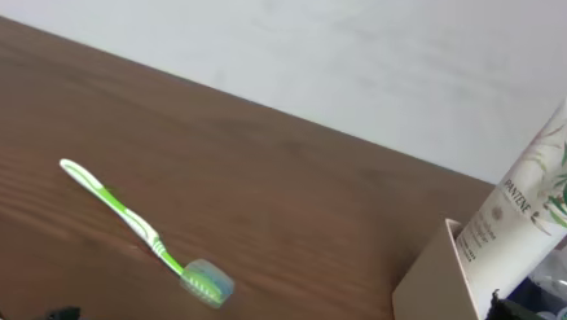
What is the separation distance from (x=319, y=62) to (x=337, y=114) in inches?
3.24

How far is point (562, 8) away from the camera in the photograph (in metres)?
0.54

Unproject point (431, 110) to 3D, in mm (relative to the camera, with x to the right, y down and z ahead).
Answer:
(212, -70, 610)

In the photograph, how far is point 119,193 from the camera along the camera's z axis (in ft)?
1.17

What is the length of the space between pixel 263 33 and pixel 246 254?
0.33 metres

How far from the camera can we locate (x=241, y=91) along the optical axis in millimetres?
608

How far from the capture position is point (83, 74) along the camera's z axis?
0.51 m

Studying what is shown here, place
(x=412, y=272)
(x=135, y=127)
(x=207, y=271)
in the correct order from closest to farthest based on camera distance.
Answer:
(x=207, y=271), (x=412, y=272), (x=135, y=127)

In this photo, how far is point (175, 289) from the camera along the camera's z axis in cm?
29.2

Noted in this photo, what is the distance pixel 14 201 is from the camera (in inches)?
12.08

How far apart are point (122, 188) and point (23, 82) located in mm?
196

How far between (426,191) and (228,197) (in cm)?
28.9

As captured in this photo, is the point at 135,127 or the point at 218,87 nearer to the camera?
the point at 135,127

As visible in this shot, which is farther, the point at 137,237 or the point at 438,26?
the point at 438,26

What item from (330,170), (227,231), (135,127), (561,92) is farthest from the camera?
(561,92)

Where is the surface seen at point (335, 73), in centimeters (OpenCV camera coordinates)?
(7.2, -12.0, 58.9)

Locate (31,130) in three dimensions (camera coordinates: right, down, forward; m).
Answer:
(-0.234, -0.028, 0.384)

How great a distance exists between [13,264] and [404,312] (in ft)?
0.92

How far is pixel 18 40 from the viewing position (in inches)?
20.53

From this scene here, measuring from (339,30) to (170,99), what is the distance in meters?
0.24

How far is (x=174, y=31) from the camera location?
570 millimetres

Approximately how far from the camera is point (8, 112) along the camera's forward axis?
394mm

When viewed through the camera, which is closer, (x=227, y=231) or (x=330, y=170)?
(x=227, y=231)
